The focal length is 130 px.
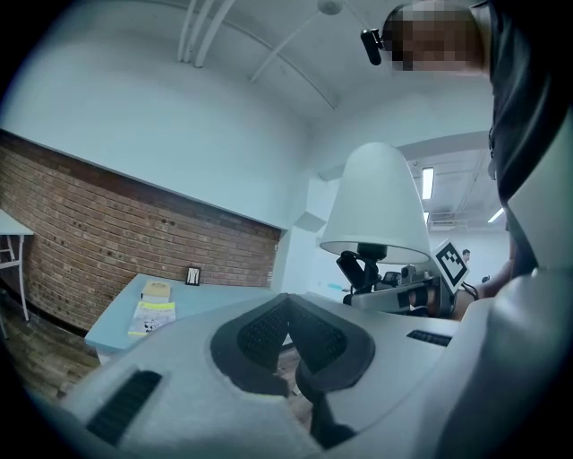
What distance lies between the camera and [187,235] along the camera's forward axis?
0.969m

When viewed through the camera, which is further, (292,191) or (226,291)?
(292,191)

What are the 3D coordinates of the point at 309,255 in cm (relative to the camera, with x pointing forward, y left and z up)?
(161.1, -26.9, -35.6)

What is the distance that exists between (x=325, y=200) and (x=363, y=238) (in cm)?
158.2

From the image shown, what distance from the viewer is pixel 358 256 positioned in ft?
0.596

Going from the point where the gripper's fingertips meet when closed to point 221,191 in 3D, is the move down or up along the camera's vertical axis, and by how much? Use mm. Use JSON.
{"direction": "up", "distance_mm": 351}

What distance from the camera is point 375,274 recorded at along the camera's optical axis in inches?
6.64

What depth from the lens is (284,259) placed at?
1425 mm

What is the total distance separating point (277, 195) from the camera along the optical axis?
56.26 inches

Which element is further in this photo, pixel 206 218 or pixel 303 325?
pixel 206 218

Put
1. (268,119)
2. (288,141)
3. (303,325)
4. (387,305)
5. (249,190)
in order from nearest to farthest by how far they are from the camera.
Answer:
(303,325) → (387,305) → (249,190) → (268,119) → (288,141)

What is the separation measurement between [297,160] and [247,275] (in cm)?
151.5

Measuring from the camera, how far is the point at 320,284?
2055 millimetres

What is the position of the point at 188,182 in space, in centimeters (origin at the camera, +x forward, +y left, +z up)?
(87.5, 75.8, 34.1)

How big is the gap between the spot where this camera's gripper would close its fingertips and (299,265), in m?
1.447

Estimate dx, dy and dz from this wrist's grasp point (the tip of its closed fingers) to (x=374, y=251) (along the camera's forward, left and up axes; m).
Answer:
(0.062, -0.117, 0.018)

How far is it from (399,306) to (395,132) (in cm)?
157.4

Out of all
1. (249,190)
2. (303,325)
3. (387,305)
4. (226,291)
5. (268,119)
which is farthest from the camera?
(268,119)

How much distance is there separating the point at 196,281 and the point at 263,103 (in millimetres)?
2113

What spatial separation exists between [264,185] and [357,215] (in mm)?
1300

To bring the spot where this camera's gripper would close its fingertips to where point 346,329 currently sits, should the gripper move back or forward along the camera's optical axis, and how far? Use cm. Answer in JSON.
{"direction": "back", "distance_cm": 5.5}

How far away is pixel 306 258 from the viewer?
5.177 feet

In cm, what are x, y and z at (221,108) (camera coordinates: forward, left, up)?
(102.2, 66.1, 118.8)

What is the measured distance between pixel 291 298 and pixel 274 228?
57.31 inches

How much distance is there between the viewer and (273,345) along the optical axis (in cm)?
7.9

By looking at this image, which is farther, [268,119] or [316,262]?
[316,262]

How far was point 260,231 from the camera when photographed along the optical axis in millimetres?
1432
